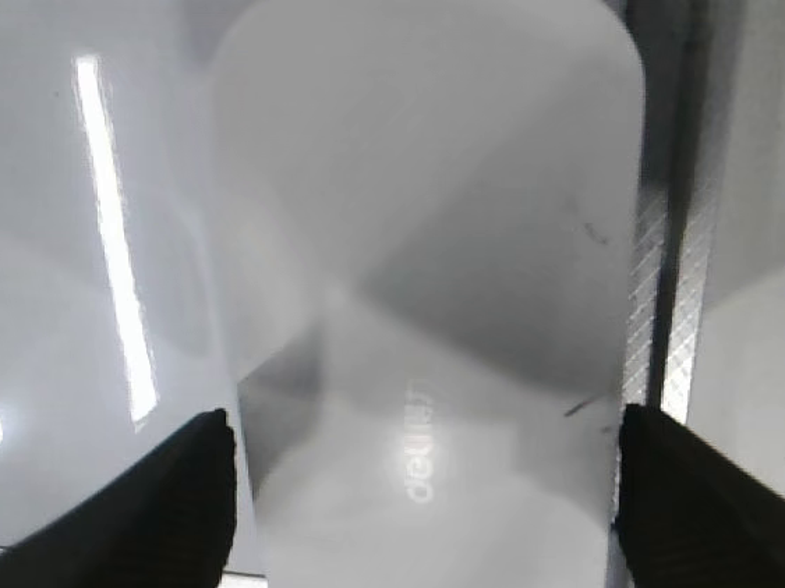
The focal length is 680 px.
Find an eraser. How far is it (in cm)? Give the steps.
Position in the image: (427, 321)
Opposite edges: (236, 334), (625, 334)
Apparent span = 625 - 236 = 389 px
Real span ≈ 5.8 cm
Distance = focal length × real span / apparent span = 680 × 5.8 / 389 = 10.1 cm
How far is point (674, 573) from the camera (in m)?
0.096
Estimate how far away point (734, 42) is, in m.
0.118
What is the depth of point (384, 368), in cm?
10.3
